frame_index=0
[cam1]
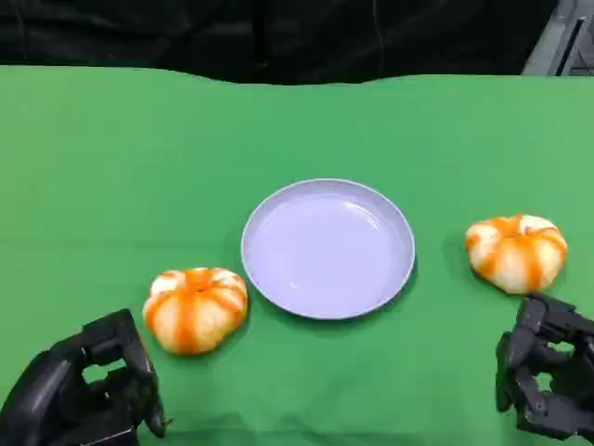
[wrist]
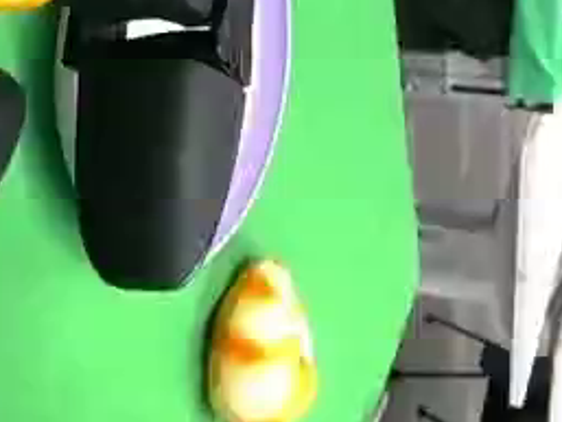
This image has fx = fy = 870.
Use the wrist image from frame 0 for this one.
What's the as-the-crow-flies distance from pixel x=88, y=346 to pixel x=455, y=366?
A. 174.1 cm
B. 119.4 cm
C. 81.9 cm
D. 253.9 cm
D
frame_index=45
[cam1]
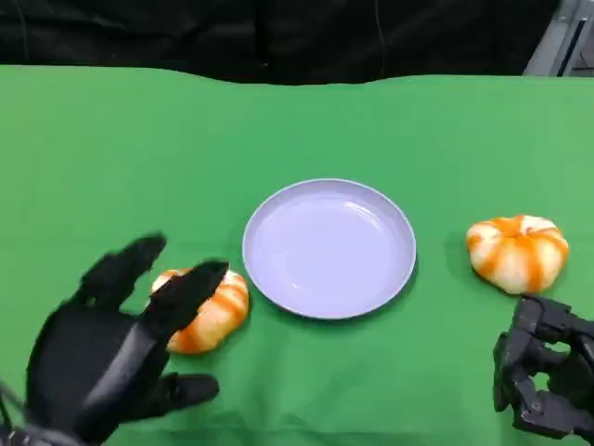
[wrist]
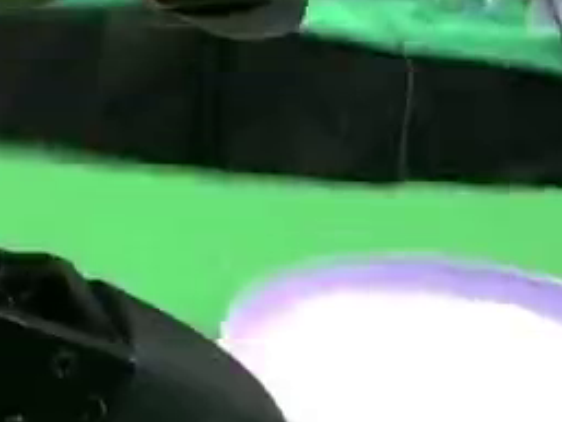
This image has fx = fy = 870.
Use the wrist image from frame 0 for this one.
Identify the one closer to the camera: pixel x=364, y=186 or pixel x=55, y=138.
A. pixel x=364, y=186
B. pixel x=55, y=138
B
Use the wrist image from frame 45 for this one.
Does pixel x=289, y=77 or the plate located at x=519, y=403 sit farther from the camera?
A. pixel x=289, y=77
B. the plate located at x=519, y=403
A
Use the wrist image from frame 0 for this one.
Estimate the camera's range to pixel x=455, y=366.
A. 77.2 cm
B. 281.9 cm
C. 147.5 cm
B
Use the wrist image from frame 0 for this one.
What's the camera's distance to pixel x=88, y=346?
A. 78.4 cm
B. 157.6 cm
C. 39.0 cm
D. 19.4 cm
C
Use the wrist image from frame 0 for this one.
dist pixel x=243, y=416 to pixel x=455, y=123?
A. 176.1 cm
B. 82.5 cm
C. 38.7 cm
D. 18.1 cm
B
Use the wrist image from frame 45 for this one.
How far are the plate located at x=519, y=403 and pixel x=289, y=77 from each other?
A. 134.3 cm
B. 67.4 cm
B
